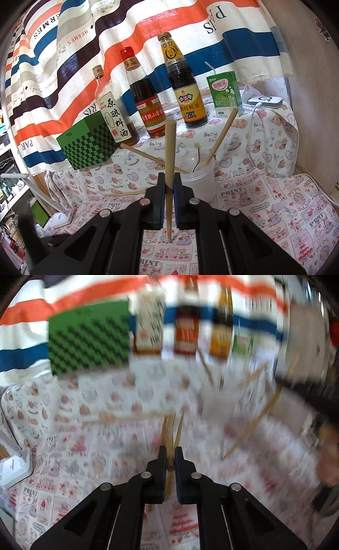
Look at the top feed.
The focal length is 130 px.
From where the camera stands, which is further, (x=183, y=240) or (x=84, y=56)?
(x=84, y=56)

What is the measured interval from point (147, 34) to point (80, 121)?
0.28 metres

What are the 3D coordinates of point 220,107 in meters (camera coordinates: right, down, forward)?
(0.128, -0.089, 0.293)

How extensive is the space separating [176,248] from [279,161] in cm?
37.7

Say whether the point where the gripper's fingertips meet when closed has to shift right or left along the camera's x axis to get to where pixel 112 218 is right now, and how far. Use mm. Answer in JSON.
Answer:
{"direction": "left", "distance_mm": 34}

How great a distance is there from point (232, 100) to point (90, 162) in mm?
413

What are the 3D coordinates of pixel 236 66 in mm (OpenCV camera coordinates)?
(140, -159, 208)

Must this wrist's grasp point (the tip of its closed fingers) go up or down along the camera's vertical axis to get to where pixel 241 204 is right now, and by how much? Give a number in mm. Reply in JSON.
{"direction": "down", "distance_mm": 93}

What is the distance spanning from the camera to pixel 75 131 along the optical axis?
0.950 feet

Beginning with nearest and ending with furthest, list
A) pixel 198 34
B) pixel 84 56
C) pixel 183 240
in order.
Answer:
1. pixel 183 240
2. pixel 198 34
3. pixel 84 56

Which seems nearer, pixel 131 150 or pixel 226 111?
pixel 131 150

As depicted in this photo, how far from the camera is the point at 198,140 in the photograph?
29.3 cm

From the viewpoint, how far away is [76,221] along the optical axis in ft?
1.04

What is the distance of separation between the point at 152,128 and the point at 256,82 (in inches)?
10.40

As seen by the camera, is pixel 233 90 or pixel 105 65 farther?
pixel 105 65

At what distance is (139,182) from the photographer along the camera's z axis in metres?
0.37

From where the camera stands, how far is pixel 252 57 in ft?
0.56

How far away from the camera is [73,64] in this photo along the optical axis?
273 mm

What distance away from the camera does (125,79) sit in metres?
0.30

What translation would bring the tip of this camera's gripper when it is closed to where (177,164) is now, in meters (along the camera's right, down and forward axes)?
(0.021, 0.019, 0.193)

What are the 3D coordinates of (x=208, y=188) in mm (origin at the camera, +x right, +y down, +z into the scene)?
(82, 94, 249)

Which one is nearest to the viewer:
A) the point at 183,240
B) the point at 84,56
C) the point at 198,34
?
the point at 183,240

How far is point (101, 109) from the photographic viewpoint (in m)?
0.32

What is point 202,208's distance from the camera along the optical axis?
68mm

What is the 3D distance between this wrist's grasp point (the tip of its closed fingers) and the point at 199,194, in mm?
155

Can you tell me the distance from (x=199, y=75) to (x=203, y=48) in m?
0.08

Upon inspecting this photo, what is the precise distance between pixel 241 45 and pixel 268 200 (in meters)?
0.31
